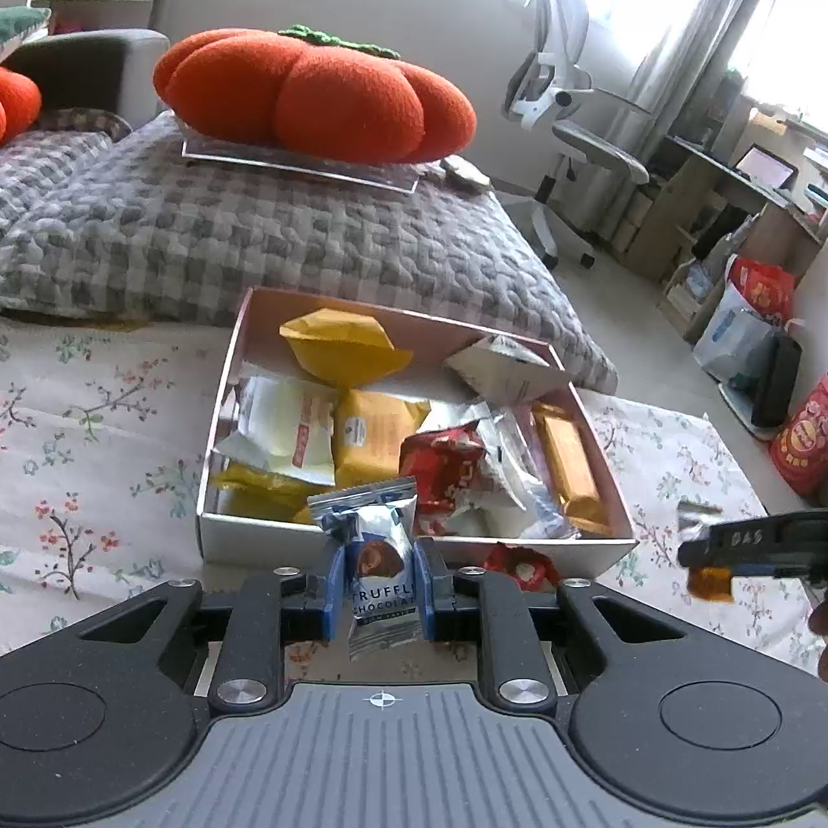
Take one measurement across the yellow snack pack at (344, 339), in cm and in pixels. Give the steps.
Actual span ≈ 4.8 cm
Endpoints: (332, 309), (363, 385)
Apparent span = √((363 - 332)² + (385 - 309)²) = 82 px
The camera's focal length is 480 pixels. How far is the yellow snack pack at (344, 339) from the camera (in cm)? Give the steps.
Distance from the camera = focal length × actual span / apparent span = 480 × 4.8 / 82 = 28.1 cm
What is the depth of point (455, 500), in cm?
23.1
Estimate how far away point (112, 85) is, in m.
0.448
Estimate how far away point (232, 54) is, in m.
0.323
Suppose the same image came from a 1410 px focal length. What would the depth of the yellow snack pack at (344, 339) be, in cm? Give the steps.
Distance from the camera = focal length × actual span / apparent span = 1410 × 4.8 / 82 = 82.5 cm
